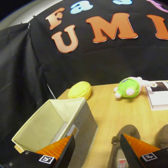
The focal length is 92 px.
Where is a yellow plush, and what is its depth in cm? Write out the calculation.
Position in the image: (79, 90)
Edges: (69, 89), (91, 90)
Apparent span = √((91 - 69)² + (90 - 89)²) = 22 px
True span ≈ 14.3 cm
Depth = focal length × true span / apparent span = 92 × 14.3 / 22 = 59.8 cm
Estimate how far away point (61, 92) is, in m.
1.051
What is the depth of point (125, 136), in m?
0.125
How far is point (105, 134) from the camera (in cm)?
33.4
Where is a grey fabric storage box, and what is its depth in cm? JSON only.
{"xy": [82, 125], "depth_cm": 25.8}
